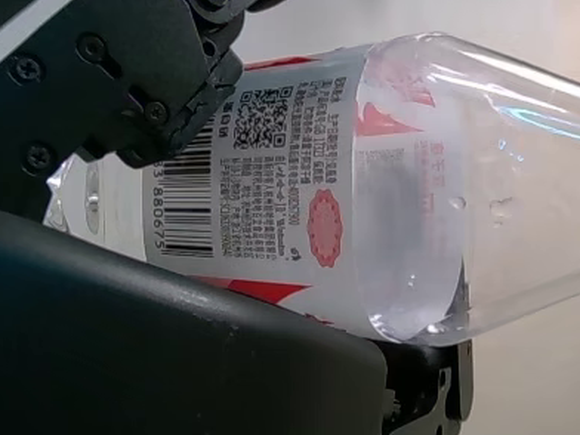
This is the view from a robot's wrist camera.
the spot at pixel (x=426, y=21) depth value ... 45 cm.
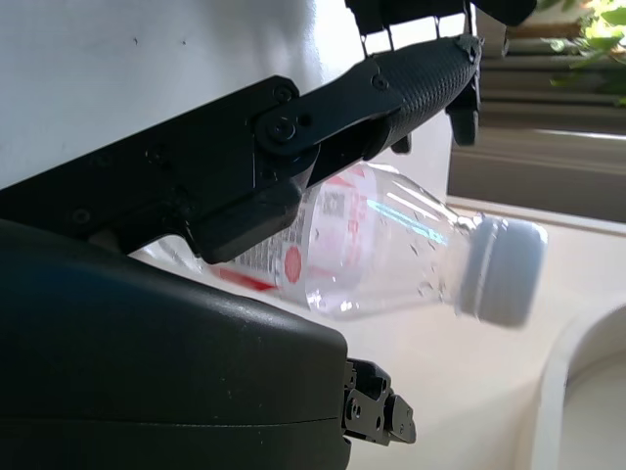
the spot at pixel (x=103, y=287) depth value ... 5 cm.
